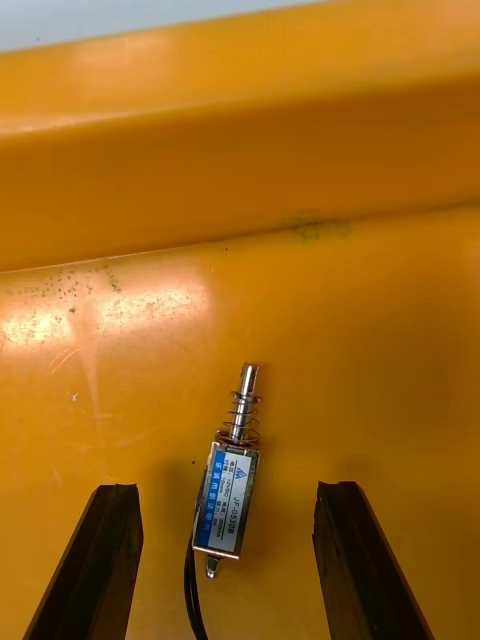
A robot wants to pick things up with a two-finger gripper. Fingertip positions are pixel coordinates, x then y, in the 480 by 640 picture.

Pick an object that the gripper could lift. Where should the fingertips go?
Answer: [[173, 439], [294, 465]]

